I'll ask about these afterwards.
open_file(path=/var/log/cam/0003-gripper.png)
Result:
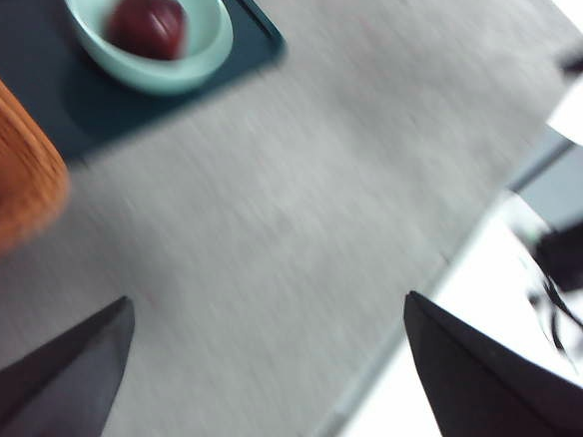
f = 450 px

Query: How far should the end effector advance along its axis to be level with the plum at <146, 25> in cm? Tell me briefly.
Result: I'd say 27.0 centimetres.
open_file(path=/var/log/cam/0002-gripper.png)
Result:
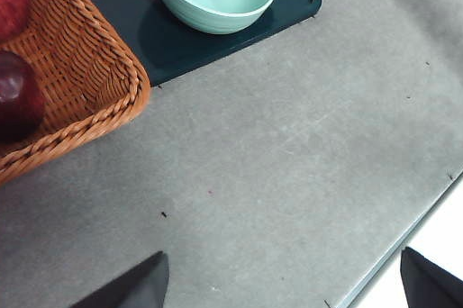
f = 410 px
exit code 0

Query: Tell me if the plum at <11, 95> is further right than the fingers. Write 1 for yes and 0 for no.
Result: 0
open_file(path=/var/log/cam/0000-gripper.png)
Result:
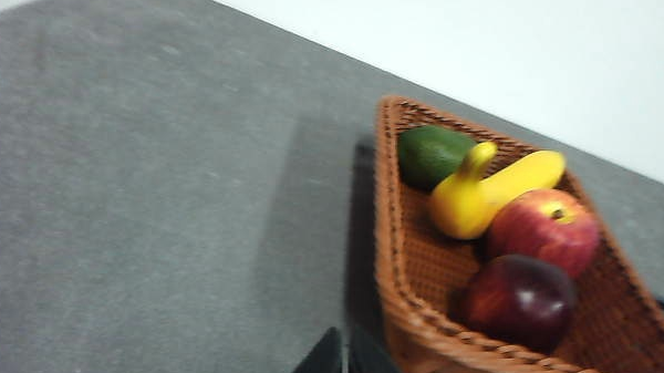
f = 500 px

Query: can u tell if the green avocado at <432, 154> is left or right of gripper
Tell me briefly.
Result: It's right for the green avocado at <432, 154>.
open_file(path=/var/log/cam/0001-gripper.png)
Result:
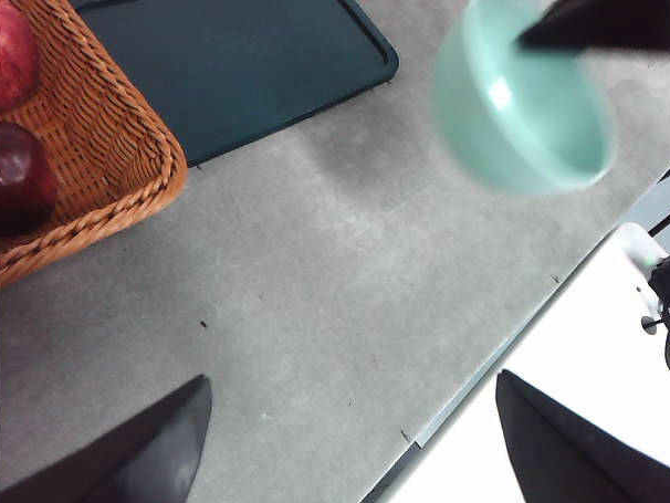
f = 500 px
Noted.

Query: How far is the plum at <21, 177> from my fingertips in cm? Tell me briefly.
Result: About 24.6 centimetres from the plum at <21, 177>.
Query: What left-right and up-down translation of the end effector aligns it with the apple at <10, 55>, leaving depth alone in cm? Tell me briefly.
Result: Shift 19.8 centimetres to the left and 8.3 centimetres up.
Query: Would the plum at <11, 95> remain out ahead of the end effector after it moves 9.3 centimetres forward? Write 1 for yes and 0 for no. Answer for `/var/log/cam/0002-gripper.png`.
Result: 1
